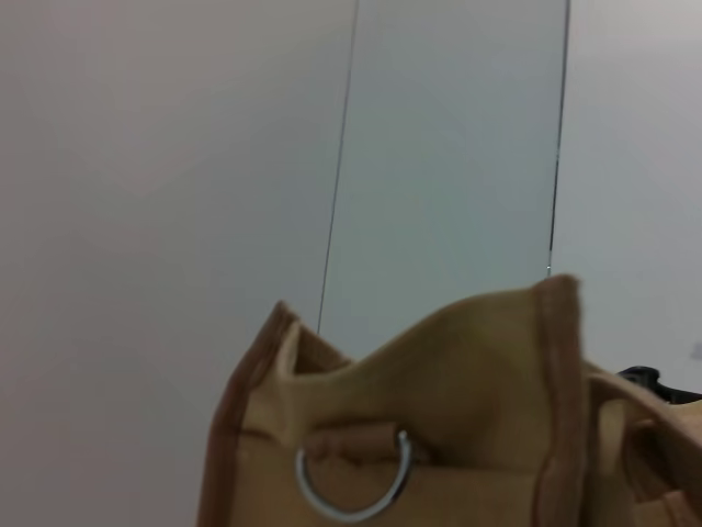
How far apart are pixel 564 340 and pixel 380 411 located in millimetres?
66

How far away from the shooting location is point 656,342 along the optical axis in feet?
2.561

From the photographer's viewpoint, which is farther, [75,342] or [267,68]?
[267,68]

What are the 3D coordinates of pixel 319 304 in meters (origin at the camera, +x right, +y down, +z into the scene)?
(-0.023, 0.036, 0.639)

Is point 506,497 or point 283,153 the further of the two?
point 283,153

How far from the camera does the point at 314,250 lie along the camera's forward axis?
2.093 feet

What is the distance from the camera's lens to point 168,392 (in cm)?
52.8

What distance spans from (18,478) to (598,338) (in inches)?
25.76

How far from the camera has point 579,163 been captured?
894 millimetres

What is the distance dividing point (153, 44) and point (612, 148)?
596 mm

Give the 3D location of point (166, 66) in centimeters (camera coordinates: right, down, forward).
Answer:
(-14.3, -16.2, 54.3)

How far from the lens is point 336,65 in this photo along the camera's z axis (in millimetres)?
669

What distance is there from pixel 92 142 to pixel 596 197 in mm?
630

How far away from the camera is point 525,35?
34.91 inches

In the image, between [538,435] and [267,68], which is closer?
[538,435]

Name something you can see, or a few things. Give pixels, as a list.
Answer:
- metal D-ring (353, 483)

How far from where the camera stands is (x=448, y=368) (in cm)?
22.1

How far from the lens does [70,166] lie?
48.9 centimetres
